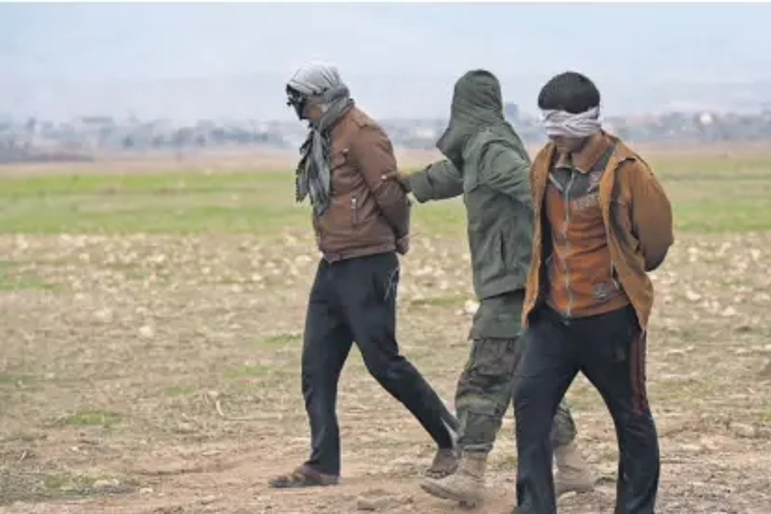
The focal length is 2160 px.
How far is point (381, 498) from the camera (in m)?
9.16
